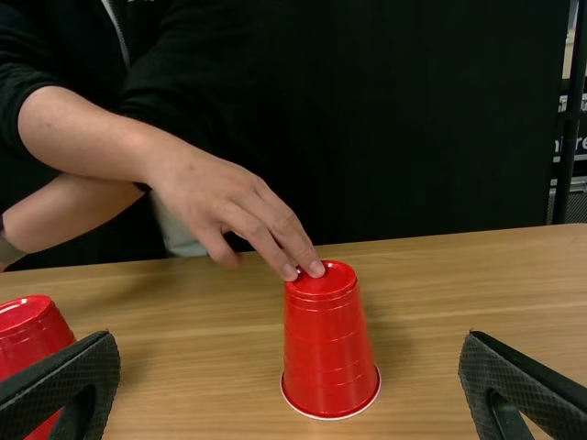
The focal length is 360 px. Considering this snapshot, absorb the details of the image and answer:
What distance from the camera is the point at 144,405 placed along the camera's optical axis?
1.115 ft

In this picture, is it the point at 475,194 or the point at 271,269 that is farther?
the point at 475,194

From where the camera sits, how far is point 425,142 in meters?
0.749

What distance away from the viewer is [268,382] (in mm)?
349

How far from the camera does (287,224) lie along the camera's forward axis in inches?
11.92

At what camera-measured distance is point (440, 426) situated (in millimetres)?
283

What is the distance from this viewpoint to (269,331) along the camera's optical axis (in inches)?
16.83

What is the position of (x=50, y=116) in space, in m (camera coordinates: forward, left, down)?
(0.358, 0.241, -0.107)

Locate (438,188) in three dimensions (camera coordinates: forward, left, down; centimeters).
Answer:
(78.3, -33.4, -7.3)

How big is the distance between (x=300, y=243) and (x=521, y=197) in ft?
2.424

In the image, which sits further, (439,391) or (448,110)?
(448,110)

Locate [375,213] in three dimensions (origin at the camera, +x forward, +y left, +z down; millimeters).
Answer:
(778, -192, -18)

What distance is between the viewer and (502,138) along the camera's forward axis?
0.766 meters

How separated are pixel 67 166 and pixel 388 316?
1.311 feet

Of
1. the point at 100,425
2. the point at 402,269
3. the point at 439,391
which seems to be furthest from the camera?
the point at 402,269

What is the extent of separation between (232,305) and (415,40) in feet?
1.988

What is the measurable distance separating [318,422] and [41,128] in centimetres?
39.0

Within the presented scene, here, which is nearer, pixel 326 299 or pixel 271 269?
pixel 326 299

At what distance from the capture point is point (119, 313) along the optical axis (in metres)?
0.504

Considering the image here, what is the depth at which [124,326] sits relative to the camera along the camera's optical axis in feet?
1.541

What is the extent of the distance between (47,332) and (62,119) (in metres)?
0.207

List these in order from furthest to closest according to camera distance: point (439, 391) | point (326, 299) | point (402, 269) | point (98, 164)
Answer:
point (402, 269) > point (98, 164) > point (439, 391) > point (326, 299)

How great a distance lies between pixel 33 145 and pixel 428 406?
46.2 centimetres
